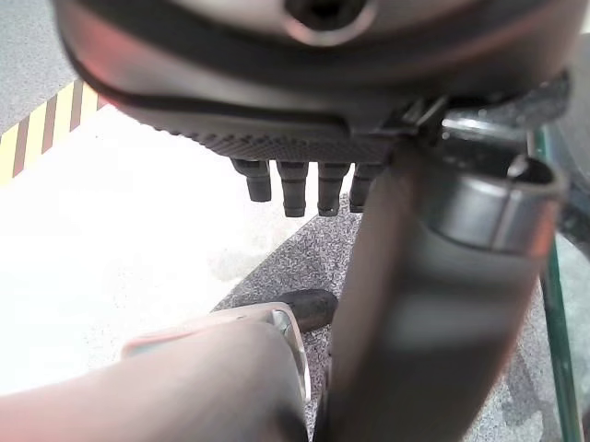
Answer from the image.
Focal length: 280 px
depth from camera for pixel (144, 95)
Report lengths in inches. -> 2.4in.
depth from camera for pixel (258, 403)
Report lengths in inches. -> 2.4in.
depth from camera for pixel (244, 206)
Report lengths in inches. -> 21.8in.
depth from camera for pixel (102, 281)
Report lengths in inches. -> 20.2in.
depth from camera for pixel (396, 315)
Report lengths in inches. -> 2.8in.
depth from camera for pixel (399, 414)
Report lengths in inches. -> 3.0in.
